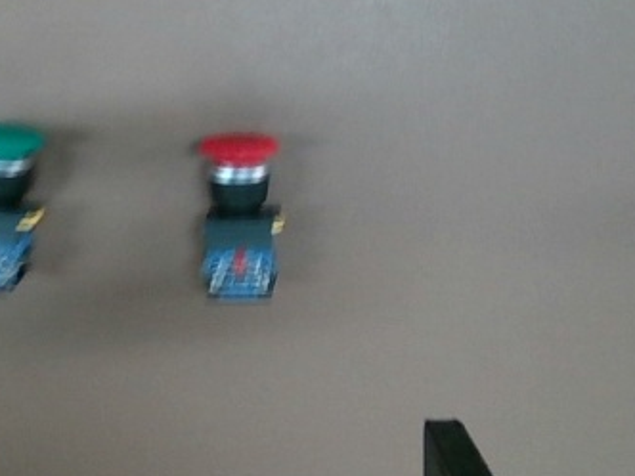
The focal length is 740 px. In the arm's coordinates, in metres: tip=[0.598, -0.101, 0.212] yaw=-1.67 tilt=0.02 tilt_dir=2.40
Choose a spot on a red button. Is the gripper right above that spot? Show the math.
Red button: at (241, 205)
Where the gripper would land: (233, 234)
Gap right in the picture ≈ 0.005 m
Gap up in the picture ≈ 0.014 m
Picture right, in the arm's axes = (cos(yaw), sin(yaw)) = (cos(-1.67), sin(-1.67)) = (-0.099, -0.995)
Picture up, in the arm's axes = (-sin(yaw), cos(yaw)) = (0.995, -0.099)
Move = gap right · picture right + gap up · picture up = 0.005 · (-0.099, -0.995) + 0.014 · (0.995, -0.099) = (0.013, -0.006) m
Target = tip + move = (0.598, -0.101) + (0.013, -0.006) = (0.611, -0.107) m
Distance to move = √(0.013² + (-0.006)²) = 0.014 m
Lined up (within 0.02 m)? 0.014 < 0.02, so yes
